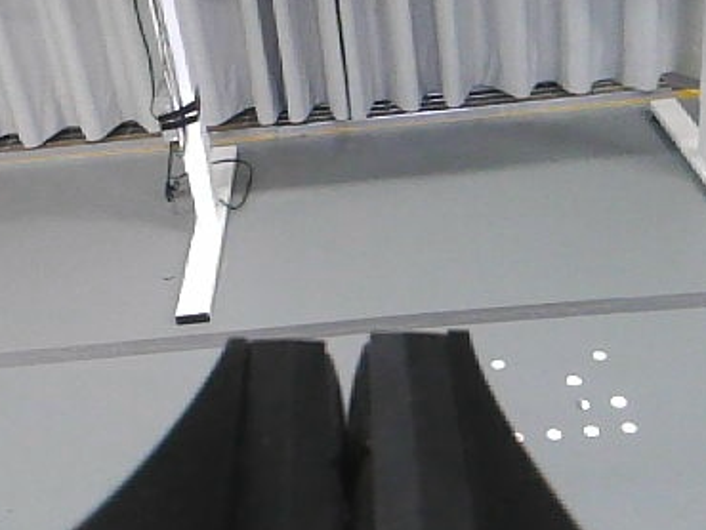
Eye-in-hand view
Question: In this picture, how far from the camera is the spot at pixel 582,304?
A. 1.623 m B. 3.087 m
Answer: A. 1.623 m

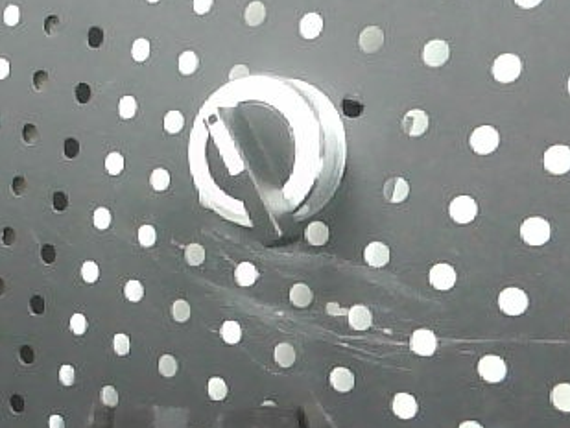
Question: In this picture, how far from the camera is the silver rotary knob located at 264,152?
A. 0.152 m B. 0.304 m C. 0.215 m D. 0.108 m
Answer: C. 0.215 m

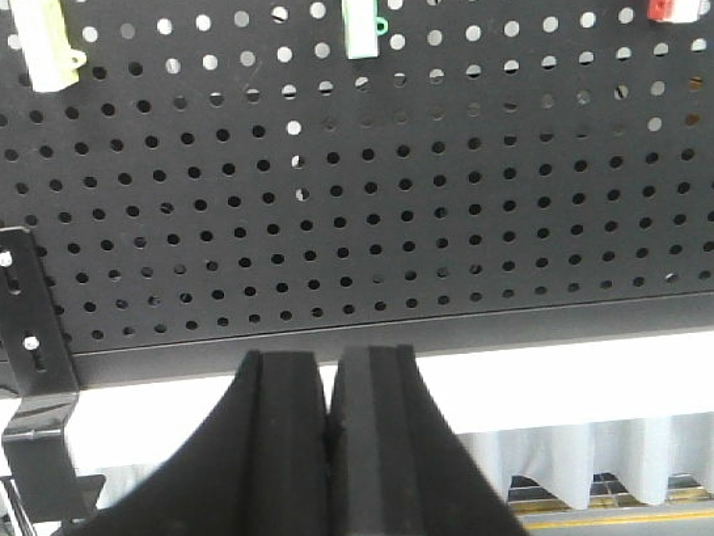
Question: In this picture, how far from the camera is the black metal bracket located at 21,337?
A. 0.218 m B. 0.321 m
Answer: B. 0.321 m

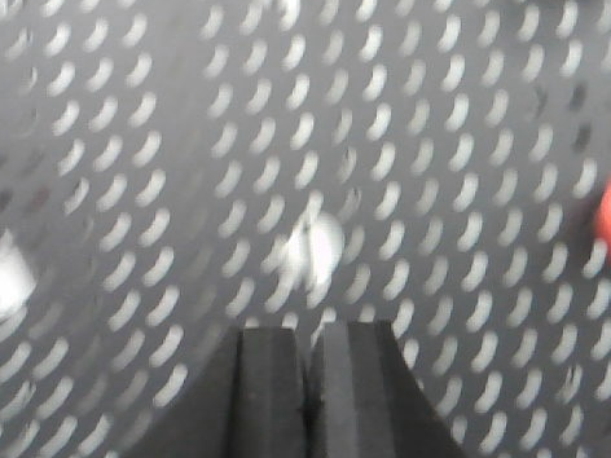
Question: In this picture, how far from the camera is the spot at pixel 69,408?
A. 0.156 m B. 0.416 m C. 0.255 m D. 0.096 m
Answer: C. 0.255 m

